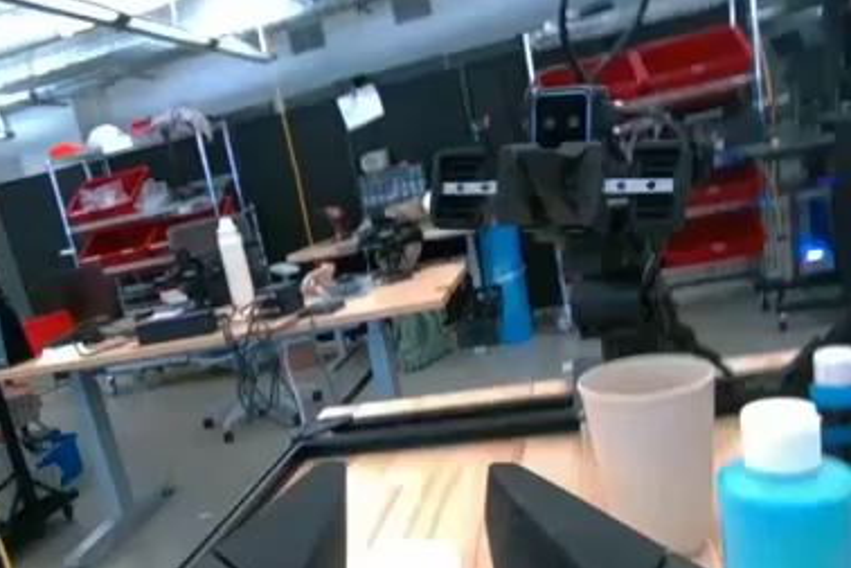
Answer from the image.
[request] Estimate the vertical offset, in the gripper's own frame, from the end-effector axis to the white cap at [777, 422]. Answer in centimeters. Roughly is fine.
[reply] down 5
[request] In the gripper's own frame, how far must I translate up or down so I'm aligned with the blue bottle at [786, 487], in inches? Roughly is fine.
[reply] down 3
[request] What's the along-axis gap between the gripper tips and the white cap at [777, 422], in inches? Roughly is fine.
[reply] 6
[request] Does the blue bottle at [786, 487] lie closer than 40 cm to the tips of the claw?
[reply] Yes
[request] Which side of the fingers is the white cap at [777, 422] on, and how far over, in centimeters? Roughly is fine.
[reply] right 15
